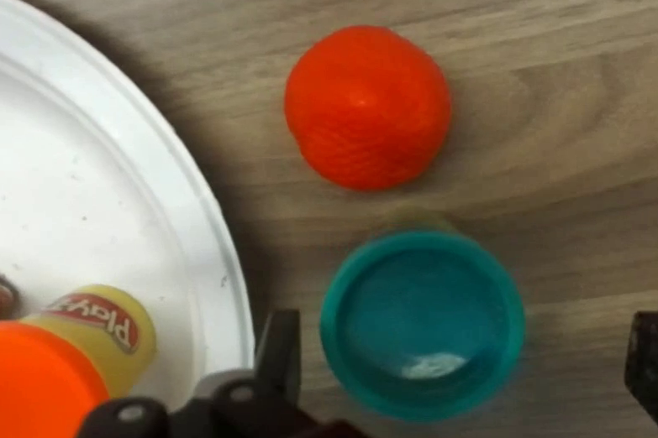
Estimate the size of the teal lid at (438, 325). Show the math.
Actual span ≈ 5.2 cm
Edges: (320, 325), (524, 325)
Apparent span = 524 - 320 = 204 px
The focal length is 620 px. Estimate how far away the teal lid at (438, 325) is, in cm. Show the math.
Depth = focal length · actual span / apparent span = 620 · 5.2 / 204 = 15.8 cm
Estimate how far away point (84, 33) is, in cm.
19.0
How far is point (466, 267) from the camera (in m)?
0.154
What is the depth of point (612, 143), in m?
0.190
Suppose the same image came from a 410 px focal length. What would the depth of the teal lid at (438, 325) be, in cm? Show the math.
Depth = focal length · actual span / apparent span = 410 · 5.2 / 204 = 10.5 cm
